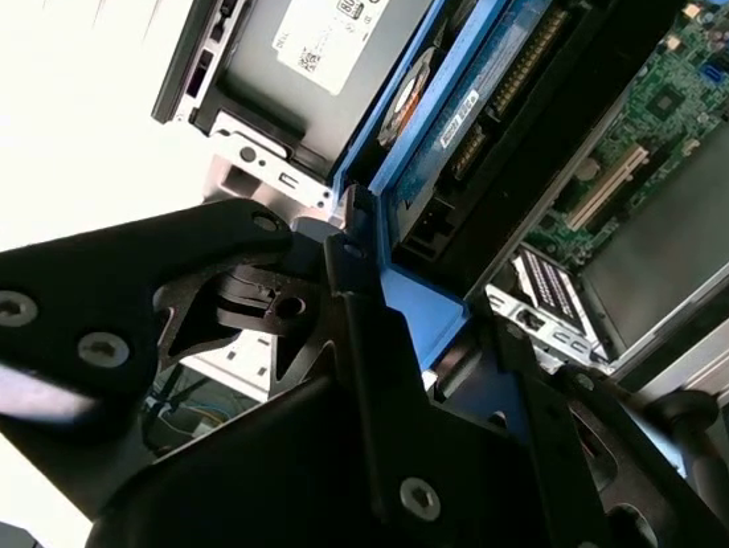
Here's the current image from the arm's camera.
(1) How far do you reckon pixel (482, 542) is from pixel (380, 89)? Answer in mm.
Solution: 257
(2) Which sits in front relative to the camera, pixel (244, 428) or pixel (380, 89)?
Solution: pixel (244, 428)
(3) What distance is there between pixel (126, 12) and pixel (244, 428)? Answer in mm.
Solution: 266
